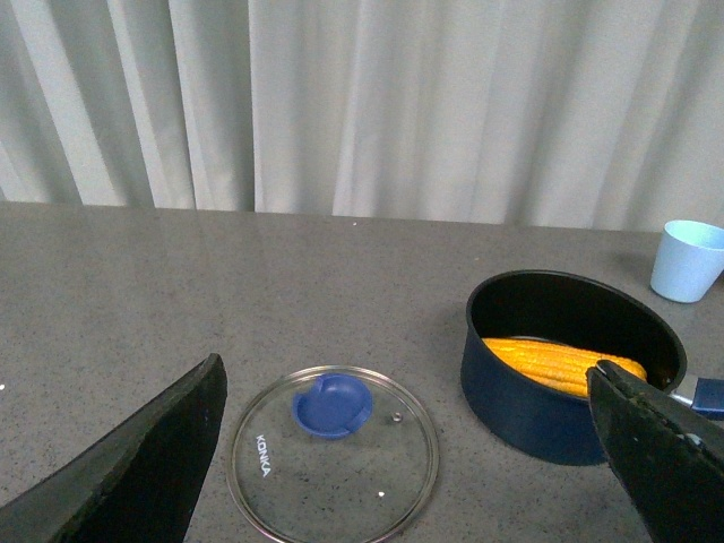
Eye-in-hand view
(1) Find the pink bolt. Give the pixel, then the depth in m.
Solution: I don't see the pink bolt anywhere in the frame.
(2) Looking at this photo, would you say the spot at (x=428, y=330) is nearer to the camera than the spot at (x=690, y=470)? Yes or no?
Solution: No
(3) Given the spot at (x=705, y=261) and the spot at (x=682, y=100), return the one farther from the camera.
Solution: The spot at (x=682, y=100)
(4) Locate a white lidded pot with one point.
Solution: I don't see a white lidded pot.
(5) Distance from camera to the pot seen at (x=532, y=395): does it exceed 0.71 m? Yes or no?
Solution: No
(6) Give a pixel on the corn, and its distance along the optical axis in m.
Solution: (x=556, y=365), 0.37 m
